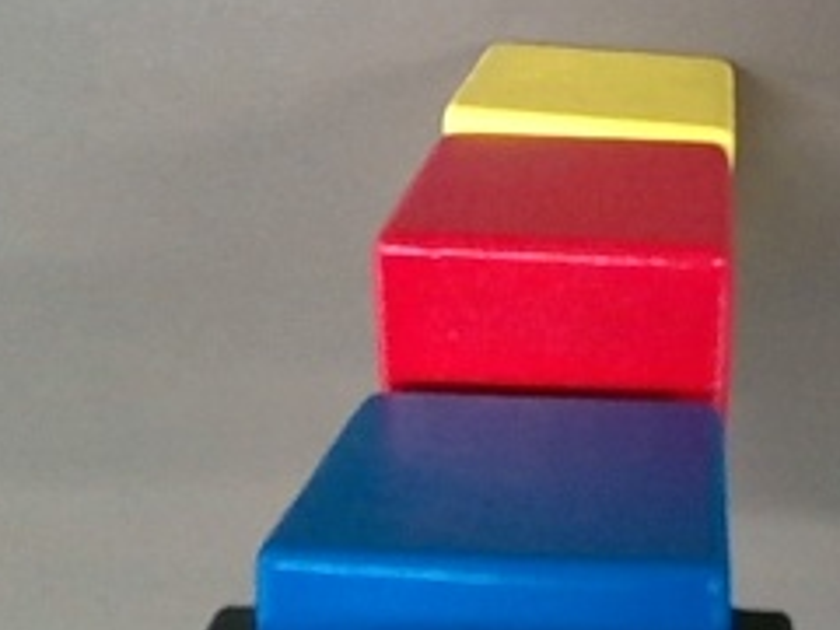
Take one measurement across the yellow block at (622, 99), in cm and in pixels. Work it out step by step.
Actual size ~ 4.8 cm
Edges: (463, 84), (735, 111)
Size in pixels = sqrt((735 - 463)**2 + (111 - 84)**2) = 273 px
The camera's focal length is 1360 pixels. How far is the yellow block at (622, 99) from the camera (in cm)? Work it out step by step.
Depth = focal length * actual size / size in pixels = 1360 * 4.8 / 273 = 23.9 cm
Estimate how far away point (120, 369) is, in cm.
30.1
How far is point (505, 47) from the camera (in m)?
0.267
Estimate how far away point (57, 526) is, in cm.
31.7
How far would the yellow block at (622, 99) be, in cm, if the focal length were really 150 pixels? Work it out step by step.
Depth = focal length * actual size / size in pixels = 150 * 4.8 / 273 = 2.6 cm
